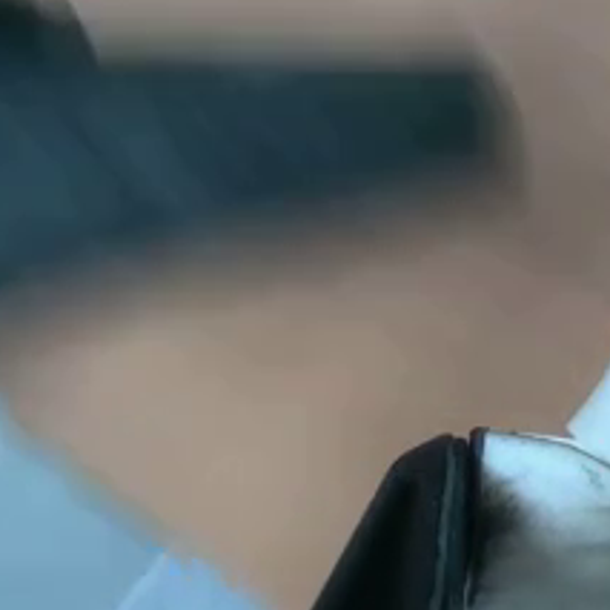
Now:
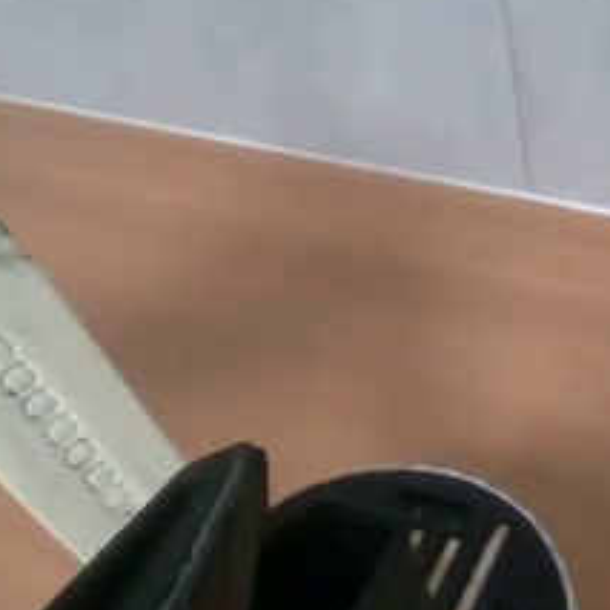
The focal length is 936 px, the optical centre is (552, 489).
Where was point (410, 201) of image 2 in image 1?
out of view
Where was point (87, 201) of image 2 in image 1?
out of view
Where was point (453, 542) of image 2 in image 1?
out of view
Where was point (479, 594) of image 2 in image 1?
out of view
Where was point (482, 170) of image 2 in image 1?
out of view
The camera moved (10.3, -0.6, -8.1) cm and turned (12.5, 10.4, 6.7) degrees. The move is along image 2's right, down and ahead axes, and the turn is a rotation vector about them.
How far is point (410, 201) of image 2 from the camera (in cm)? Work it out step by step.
In image 1: out of view, so can't triangulate
Depth ≈ 81.4 cm
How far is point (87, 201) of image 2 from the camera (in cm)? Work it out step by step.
In image 1: out of view, so can't triangulate
Depth ≈ 87.2 cm
